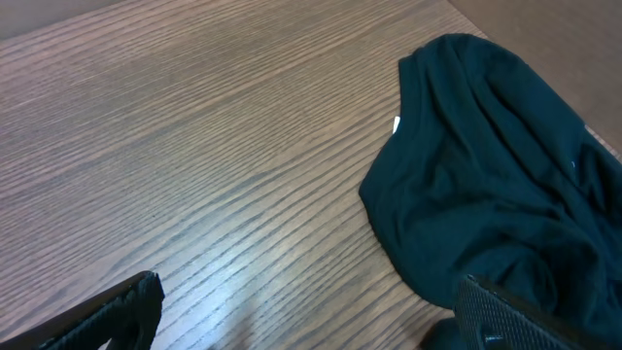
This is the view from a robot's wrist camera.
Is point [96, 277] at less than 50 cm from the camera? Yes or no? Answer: Yes.
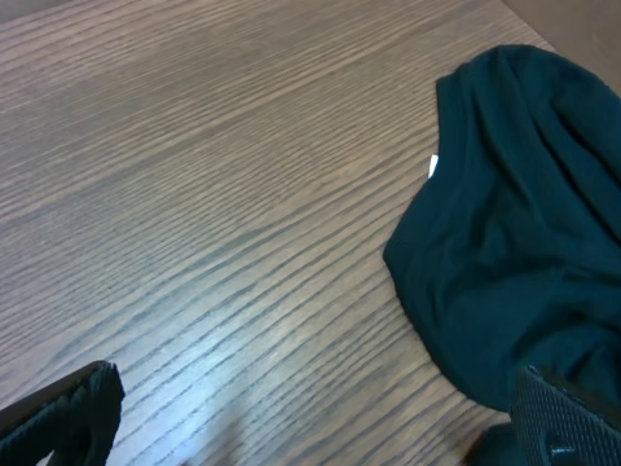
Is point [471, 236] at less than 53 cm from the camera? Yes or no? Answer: Yes.
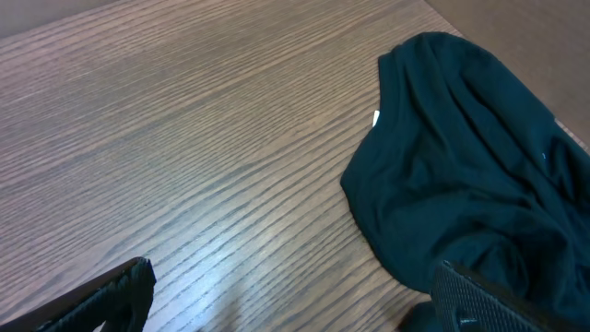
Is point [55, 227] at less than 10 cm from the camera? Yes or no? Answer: No.
